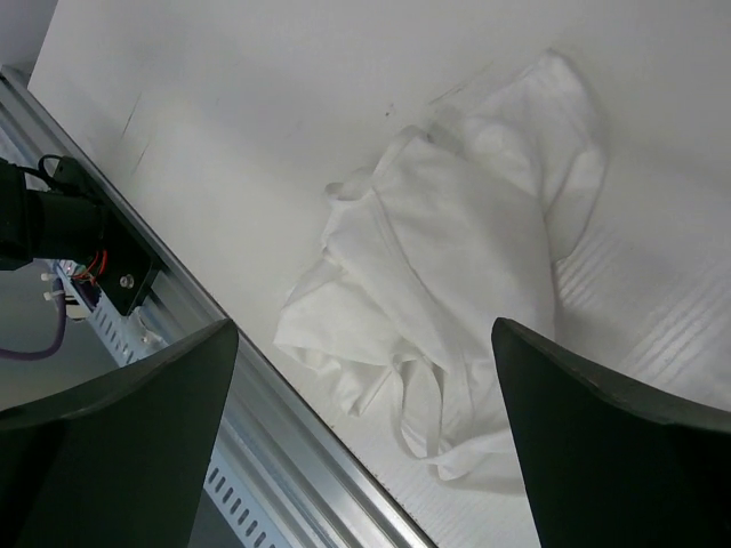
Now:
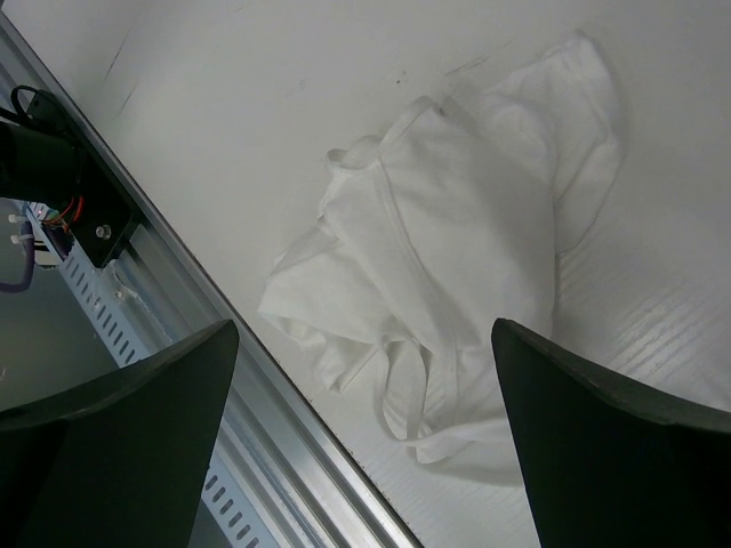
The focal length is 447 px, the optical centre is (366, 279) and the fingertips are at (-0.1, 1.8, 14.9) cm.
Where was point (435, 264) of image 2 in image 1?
[436, 283]
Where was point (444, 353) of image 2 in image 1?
[454, 368]
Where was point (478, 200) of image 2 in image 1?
[469, 218]
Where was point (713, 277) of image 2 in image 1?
[709, 270]
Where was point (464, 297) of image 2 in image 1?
[466, 312]
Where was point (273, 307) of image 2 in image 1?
[288, 338]
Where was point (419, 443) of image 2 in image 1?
[439, 460]
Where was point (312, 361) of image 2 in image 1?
[329, 387]
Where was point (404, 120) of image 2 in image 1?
[393, 150]
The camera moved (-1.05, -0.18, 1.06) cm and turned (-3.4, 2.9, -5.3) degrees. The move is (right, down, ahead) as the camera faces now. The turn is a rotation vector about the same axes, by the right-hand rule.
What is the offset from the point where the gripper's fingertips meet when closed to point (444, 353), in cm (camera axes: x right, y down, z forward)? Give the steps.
Match in image 1: (454, 368)
Lens distortion: small
Without the rotation = (454, 368) rotated by (3.4, -2.9, 5.3) degrees = (423, 347)
Shift in x = 423 - 444 = -21 px
Pixels from centre = 423 - 366 = 57 px
Depth = (focal length * move right - pixels from centre * move ahead) / shift = (447 * (-1.05) - 57 * 1.06) / (-21) = (-469.35 - 60.42) / (-21) = -529.77 / (-21) = 25.2 cm
Right of the camera = (x - centre x) * depth / focal length = (444 - 366) * 25.2 / 447 = 4.4 cm
Down from the camera = (y - centre y) * depth / focal length = (353 - 279) * 25.2 / 447 = 4.2 cm
From the fingertips = (right, down, depth) - fingertips = (4.4, 4.2, 25.2) - (-0.1, 1.8, 14.9) = (4.5, 2.4, 10.3) cm
If I closed now, would that point be between the fingertips? no
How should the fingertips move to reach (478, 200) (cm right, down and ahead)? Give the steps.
Match in image 1: (469, 218)
Lens distortion: small
Without the rotation = (469, 218) rotated by (3.4, -2.9, 5.3) degrees = (453, 200)
Shift in x = 453 - 478 = -25 px
Pixels from centre = 453 - 366 = 87 px
Depth = (focal length * move right - pixels from centre * move ahead) / shift = (447 * (-1.05) - 87 * 1.06) / (-25) = (-469.35 - 92.22) / (-25) = -561.57 / (-25) = 22.5 cm
Right of the camera = (x - centre x) * depth / focal length = (478 - 366) * 22.5 / 447 = 5.6 cm
Down from the camera = (y - centre y) * depth / focal length = (200 - 279) * 22.5 / 447 = -4.0 cm
From the fingertips = (right, down, depth) - fingertips = (5.6, -4.0, 22.5) - (-0.1, 1.8, 14.9) = (5.7, -5.8, 7.6) cm
If I closed now, would that point be between the fingertips? no
